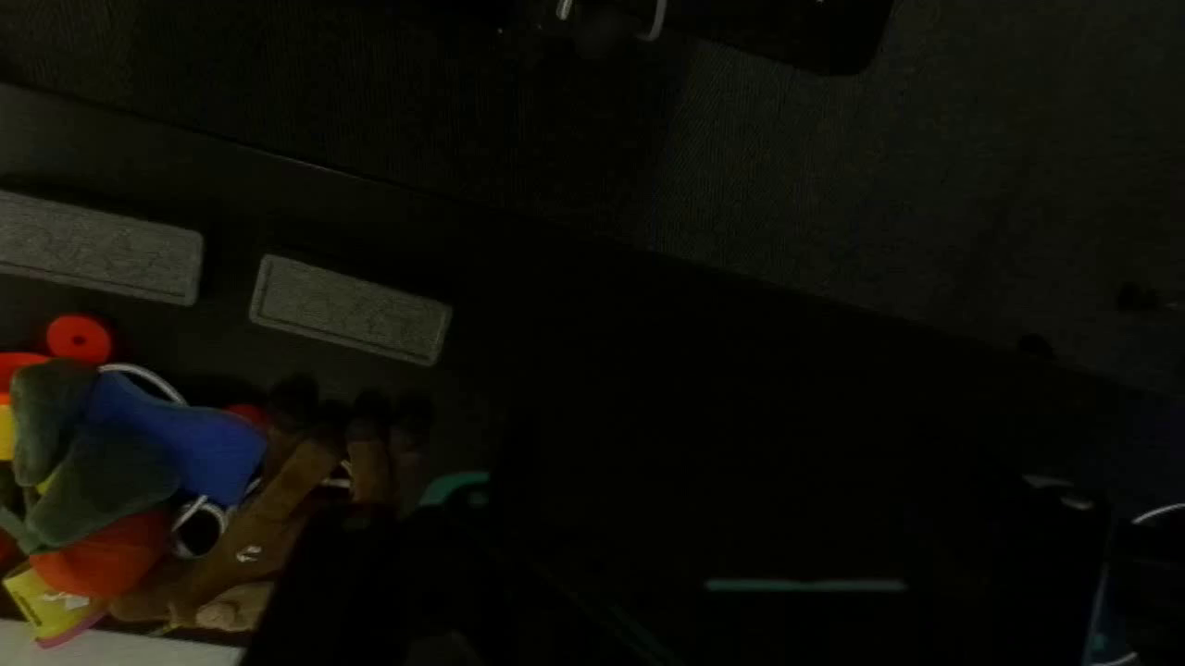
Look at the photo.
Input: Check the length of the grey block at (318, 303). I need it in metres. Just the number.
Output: 0.120
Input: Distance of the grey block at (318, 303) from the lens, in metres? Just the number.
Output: 0.437
